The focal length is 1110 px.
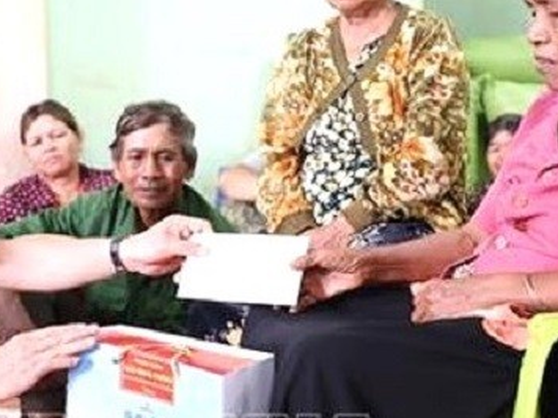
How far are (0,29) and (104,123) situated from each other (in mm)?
493

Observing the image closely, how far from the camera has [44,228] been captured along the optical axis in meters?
2.41

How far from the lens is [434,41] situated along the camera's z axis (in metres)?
2.13

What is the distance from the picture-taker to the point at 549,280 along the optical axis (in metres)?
1.50

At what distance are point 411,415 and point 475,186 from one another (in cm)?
277

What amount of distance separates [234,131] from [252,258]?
2.29 metres

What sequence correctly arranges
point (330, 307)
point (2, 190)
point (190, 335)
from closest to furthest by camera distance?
point (330, 307), point (190, 335), point (2, 190)

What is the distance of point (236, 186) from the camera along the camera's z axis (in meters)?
3.59

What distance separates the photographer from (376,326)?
5.11ft

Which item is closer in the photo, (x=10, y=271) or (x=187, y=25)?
(x=10, y=271)

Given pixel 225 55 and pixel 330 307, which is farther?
pixel 225 55

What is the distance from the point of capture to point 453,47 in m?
2.14

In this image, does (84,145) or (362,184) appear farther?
(84,145)

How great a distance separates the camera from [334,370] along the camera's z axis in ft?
4.84

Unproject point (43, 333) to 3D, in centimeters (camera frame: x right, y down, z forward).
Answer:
(-35, 18, 162)

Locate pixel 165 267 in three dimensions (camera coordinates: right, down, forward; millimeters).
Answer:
(-201, 105, 1969)

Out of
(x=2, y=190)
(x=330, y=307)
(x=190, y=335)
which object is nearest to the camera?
(x=330, y=307)

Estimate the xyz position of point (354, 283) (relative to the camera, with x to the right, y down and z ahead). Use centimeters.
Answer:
(13, 12, 187)

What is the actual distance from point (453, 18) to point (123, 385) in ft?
15.1

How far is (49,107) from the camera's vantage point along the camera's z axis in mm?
3245

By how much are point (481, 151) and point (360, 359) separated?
3.09 metres

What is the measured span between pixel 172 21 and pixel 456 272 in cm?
226

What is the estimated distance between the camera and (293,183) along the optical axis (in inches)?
86.4
